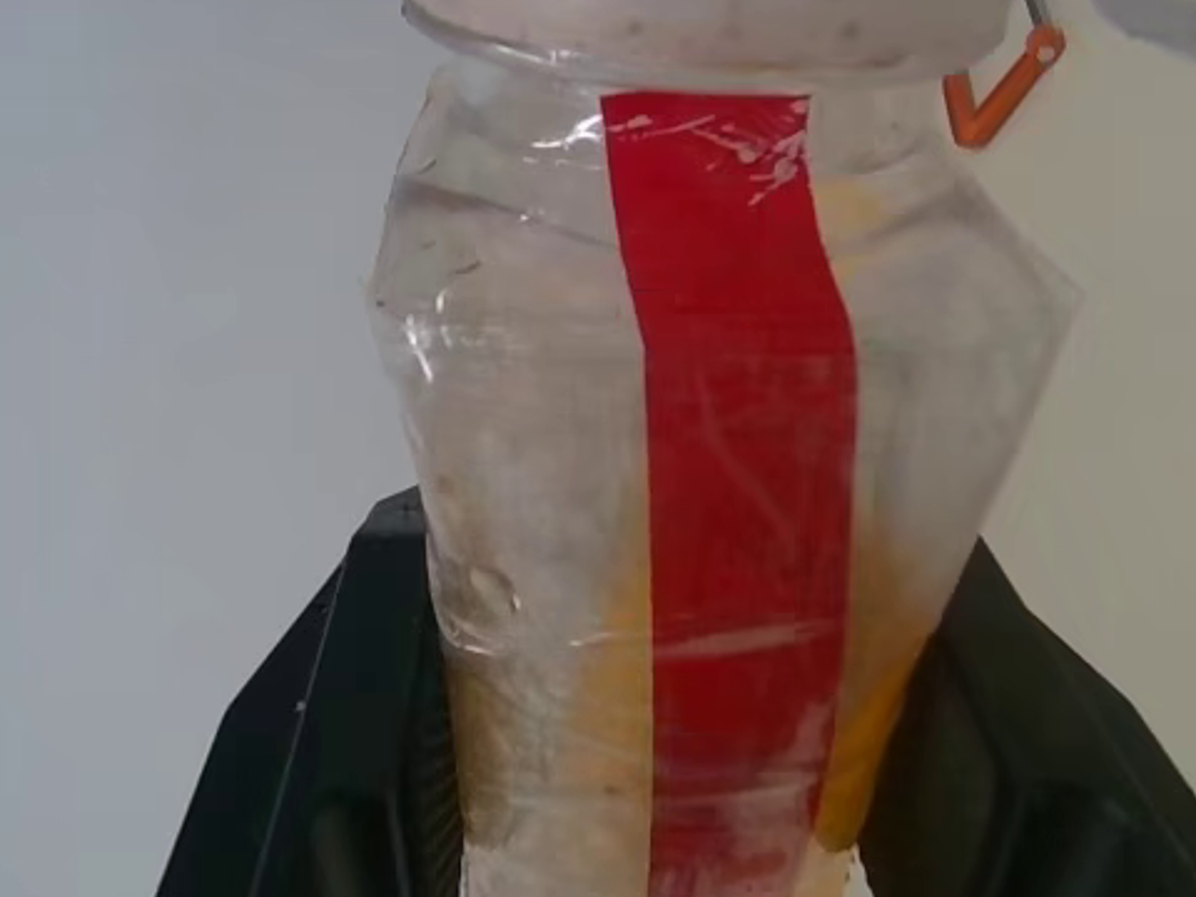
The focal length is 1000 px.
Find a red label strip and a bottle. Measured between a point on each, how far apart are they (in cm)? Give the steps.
Red label strip: at (741, 312), depth ≈ 5.6 cm
Bottle: at (768, 544), depth ≈ 5.9 cm
Gap in the image plane ≈ 1.4 cm
Depth gap = 5.9 − 5.6 = 0.3 cm
Straight-line distance = √(gap in the image plane² + depth gap²) = √(1.4² + 0.3²) = 1.4 cm
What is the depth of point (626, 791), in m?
0.068
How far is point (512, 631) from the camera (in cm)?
6.5
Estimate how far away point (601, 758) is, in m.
0.067
